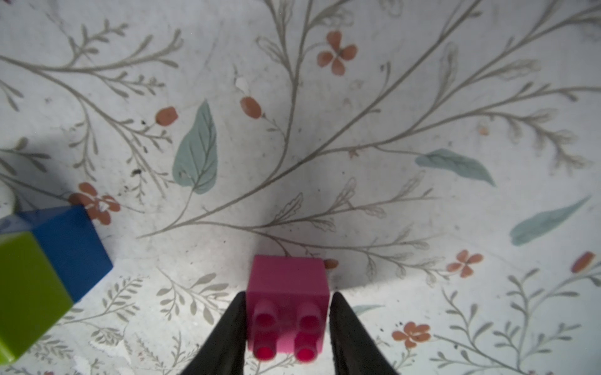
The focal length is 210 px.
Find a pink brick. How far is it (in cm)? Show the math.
Position in the image: (286, 291)
Endpoints: (246, 307), (327, 311)
Span in the image = sqrt((327 - 246)^2 + (311 - 307)^2) = 81 px
Real span: about 3.1 cm
Distance = focal length * real span / span in the image = 210 * 3.1 / 81 = 8.0 cm
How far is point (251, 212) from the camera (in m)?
0.089
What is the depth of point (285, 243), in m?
0.094
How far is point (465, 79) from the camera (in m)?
0.073
